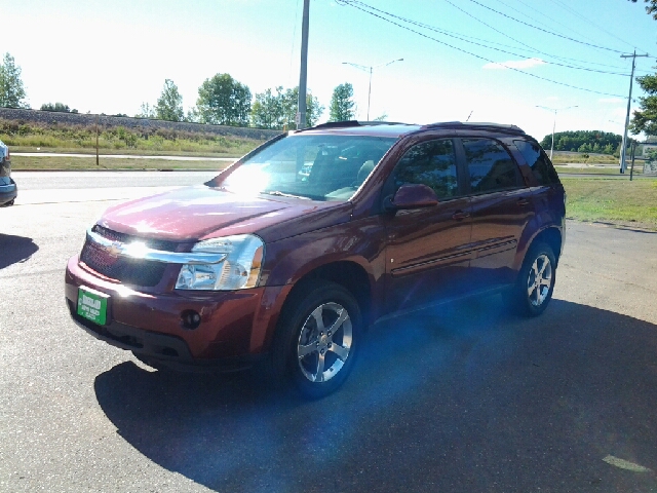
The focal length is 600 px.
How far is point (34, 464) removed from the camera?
2.97m

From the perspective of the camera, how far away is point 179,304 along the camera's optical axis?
3.35 metres

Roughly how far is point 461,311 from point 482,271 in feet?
3.54

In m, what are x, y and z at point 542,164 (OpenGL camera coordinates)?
(2.21, 0.84, -6.18)

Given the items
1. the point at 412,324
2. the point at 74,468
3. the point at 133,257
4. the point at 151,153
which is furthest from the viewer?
the point at 151,153

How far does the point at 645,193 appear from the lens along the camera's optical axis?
2250 centimetres

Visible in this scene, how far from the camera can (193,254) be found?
3.44 metres

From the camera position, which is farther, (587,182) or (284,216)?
(587,182)

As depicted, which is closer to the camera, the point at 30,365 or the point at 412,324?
the point at 30,365

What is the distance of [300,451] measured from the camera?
3.28 meters

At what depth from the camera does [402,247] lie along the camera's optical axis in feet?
14.4

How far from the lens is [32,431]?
3.29m

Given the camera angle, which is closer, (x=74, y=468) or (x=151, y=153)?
(x=74, y=468)

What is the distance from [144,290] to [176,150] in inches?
2145

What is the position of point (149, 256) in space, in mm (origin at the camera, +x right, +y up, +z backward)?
(-1050, -57, -3506)

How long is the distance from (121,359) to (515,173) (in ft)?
12.7

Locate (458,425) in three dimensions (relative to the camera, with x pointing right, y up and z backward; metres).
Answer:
(0.79, -1.10, -3.66)

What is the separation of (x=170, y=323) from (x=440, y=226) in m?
2.30

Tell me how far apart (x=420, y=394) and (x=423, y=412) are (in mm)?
276

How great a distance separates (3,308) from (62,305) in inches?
18.6

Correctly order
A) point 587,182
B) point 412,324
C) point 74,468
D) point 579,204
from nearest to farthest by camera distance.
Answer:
point 74,468 → point 412,324 → point 579,204 → point 587,182

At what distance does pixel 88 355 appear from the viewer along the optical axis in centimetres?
440

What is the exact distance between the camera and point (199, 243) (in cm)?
347
